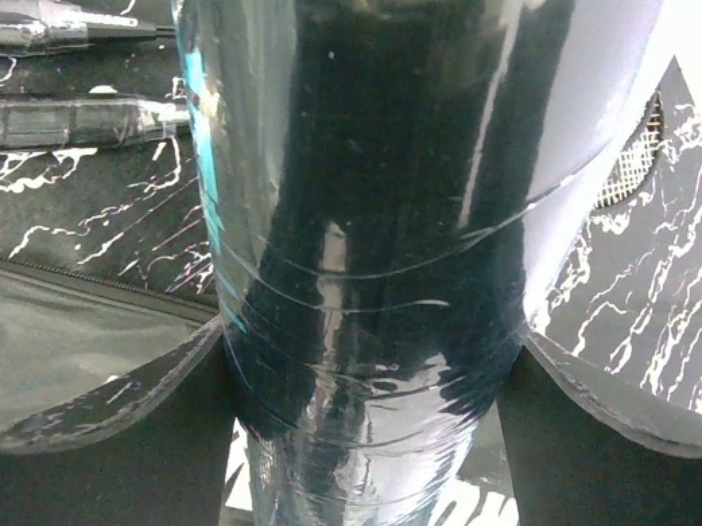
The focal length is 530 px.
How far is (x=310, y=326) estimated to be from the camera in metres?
0.079

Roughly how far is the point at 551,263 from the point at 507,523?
4.5cm

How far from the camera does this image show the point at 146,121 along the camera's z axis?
0.838 ft

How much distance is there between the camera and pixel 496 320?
8.3 centimetres

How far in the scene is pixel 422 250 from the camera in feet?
0.220

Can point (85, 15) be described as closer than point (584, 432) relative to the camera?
No

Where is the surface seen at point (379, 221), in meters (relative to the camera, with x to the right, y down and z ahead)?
(0.003, -0.005, 0.064)

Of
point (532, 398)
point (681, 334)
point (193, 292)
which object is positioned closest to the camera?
point (532, 398)

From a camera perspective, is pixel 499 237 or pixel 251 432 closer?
pixel 499 237

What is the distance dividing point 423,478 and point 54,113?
0.221m

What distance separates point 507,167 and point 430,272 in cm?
1.8

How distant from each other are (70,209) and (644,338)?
1.648 feet

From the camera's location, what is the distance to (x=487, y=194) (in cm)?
6.2

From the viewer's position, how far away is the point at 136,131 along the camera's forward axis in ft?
0.836

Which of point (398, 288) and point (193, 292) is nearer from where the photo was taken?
point (398, 288)

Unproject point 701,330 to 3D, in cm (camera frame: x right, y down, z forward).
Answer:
(39.0, 7.5, 56.5)

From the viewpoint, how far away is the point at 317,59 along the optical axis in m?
0.052

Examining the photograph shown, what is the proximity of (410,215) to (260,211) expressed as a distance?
0.76 inches

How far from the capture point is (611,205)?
0.472 meters

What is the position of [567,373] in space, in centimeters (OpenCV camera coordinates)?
(3.8, 1.9, 9.1)

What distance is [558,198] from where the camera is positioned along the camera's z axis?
0.219 feet

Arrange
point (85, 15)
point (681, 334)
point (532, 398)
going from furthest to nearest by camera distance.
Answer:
point (681, 334) → point (85, 15) → point (532, 398)
